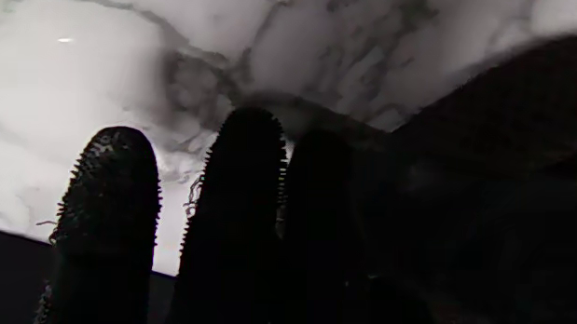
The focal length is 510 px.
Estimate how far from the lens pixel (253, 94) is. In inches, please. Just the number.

5.6

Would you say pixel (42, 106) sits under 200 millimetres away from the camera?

Yes.

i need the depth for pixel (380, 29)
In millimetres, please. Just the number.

124

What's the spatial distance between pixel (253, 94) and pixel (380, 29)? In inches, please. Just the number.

1.5

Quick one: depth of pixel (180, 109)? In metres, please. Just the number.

0.146

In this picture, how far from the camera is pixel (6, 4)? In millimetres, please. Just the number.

115

